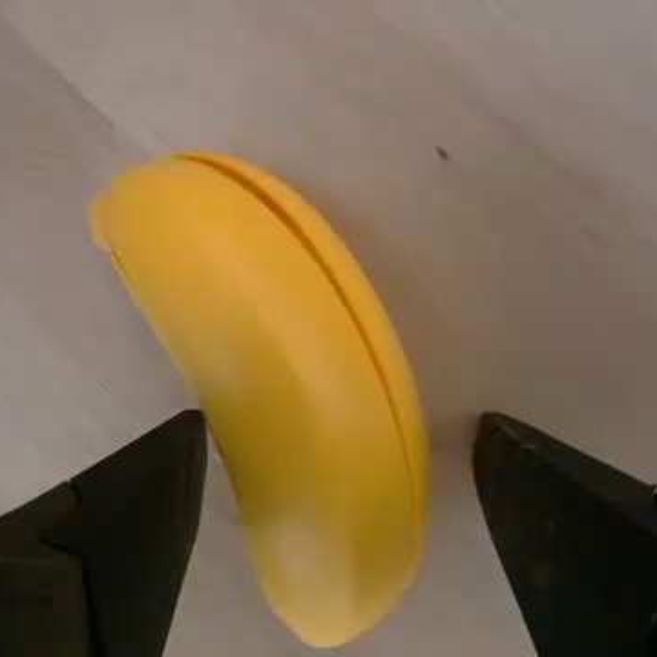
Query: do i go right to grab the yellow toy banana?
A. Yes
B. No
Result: B.
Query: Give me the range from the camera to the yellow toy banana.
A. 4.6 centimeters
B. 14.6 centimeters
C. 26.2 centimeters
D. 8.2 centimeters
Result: D.
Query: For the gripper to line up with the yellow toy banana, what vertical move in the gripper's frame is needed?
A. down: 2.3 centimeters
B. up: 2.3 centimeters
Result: B.
